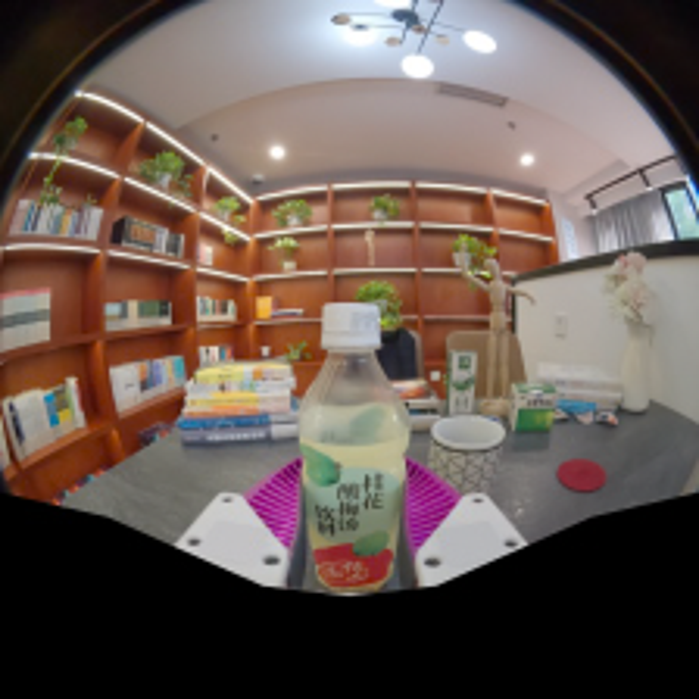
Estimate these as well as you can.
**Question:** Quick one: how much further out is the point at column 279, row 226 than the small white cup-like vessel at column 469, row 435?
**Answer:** 230 centimeters

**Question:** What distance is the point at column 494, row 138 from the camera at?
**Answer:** 147 centimeters

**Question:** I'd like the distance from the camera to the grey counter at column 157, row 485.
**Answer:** 26 centimeters

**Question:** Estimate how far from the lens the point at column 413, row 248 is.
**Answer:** 243 centimeters

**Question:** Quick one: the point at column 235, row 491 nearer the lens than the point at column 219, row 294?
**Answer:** Yes

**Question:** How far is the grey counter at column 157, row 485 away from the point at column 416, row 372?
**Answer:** 95 centimeters

